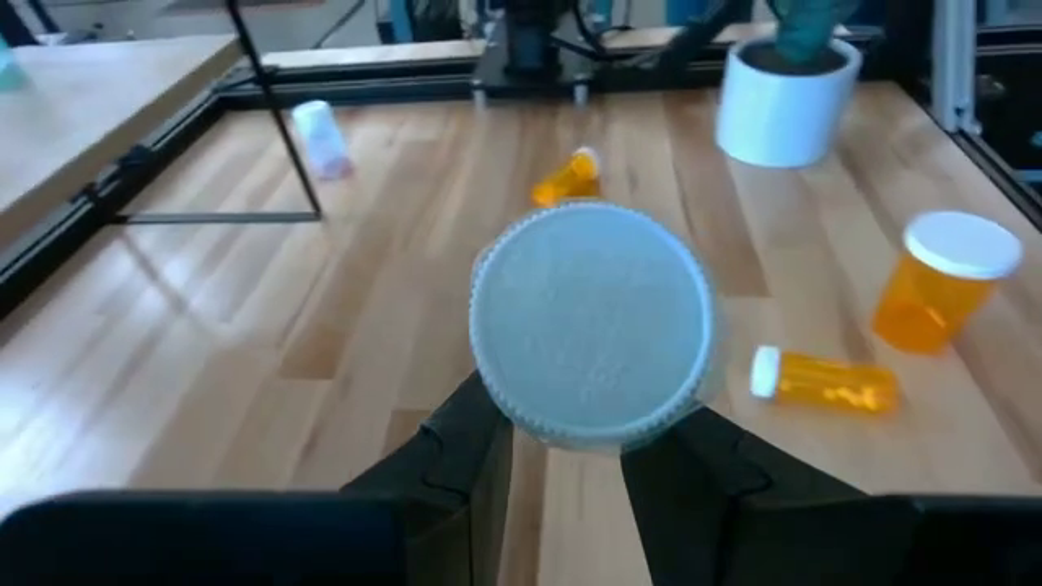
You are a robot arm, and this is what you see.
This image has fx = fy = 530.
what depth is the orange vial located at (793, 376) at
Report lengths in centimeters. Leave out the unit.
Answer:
26.9
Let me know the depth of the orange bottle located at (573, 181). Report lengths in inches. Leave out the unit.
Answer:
16.8
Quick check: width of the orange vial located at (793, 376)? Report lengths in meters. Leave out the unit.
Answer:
0.023
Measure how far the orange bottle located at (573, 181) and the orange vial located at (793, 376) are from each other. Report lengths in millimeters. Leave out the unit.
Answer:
229
